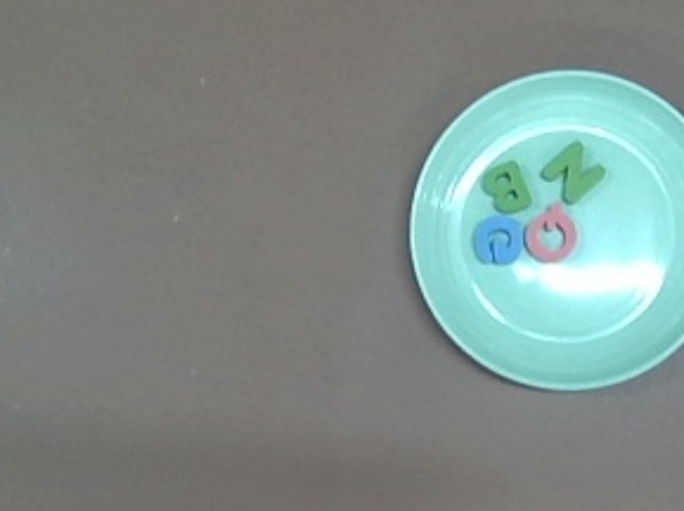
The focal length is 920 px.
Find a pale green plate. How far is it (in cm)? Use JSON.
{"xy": [581, 301], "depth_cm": 58.5}
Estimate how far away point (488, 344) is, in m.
0.580
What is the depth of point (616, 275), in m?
0.584
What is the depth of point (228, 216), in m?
0.602
